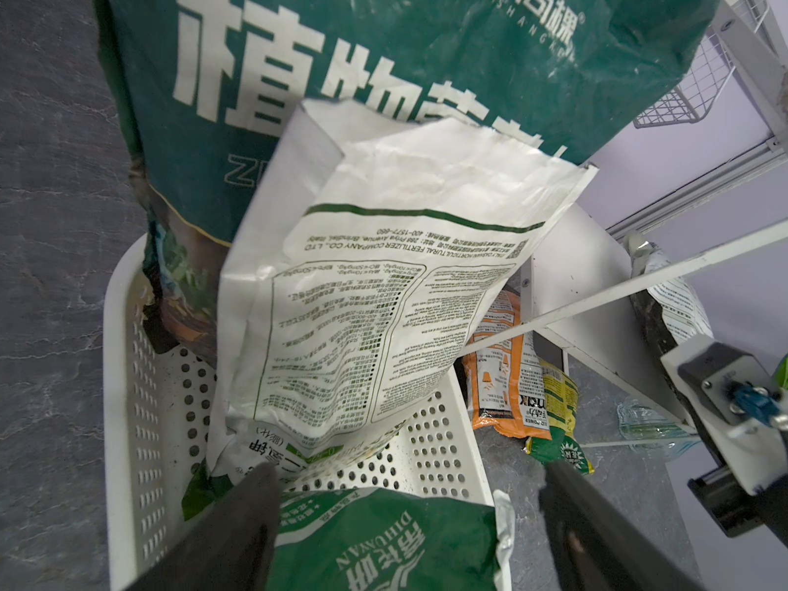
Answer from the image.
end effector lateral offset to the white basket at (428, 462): Right 0.020 metres
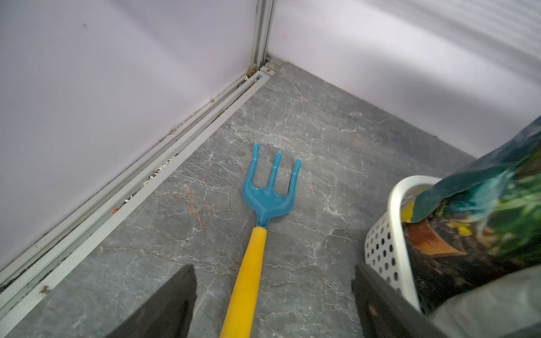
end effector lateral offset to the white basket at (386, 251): Right 0.115 metres
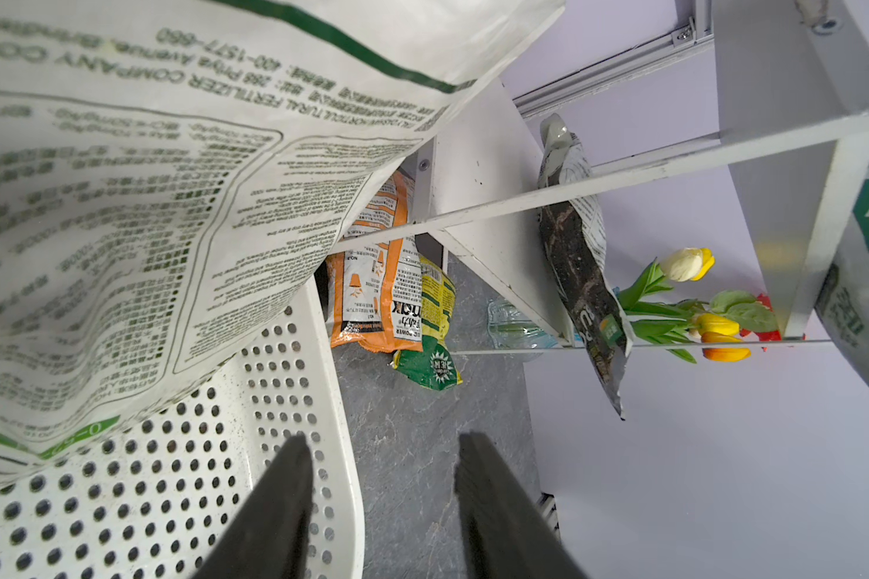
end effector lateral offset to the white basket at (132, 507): Left 0.146 metres
